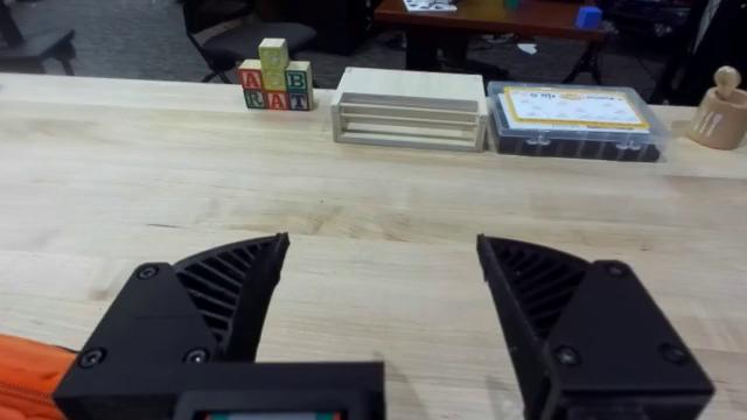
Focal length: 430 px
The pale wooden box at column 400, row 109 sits 51.6 cm from the camera.
